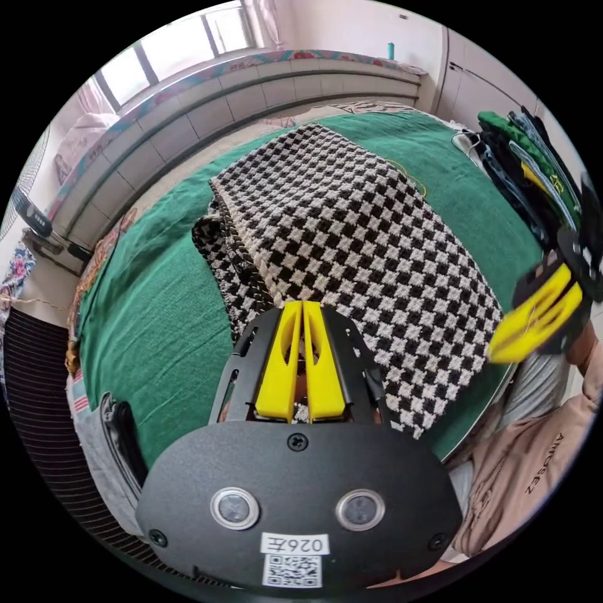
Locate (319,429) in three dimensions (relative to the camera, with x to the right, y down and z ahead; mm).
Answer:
(5, 40, 50)

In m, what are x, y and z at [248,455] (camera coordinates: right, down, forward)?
(-0.017, 0.046, 0.041)

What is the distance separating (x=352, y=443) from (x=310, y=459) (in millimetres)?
14

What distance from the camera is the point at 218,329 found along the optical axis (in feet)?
0.539

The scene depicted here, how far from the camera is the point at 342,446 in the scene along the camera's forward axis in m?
0.045

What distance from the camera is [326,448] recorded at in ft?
0.146

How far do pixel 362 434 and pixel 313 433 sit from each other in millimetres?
16

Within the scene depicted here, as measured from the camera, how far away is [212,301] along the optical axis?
17.2 cm

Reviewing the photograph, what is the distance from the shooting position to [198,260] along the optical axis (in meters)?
0.187

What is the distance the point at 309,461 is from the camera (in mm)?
41

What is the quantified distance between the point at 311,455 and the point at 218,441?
0.031 metres

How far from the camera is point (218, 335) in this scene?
0.163 m

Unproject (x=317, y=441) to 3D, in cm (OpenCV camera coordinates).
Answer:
(0.4, 4.3, 4.6)

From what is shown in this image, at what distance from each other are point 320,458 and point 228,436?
3.0 centimetres

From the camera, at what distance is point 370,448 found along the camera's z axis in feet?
0.141

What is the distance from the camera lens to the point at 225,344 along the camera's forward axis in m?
0.160
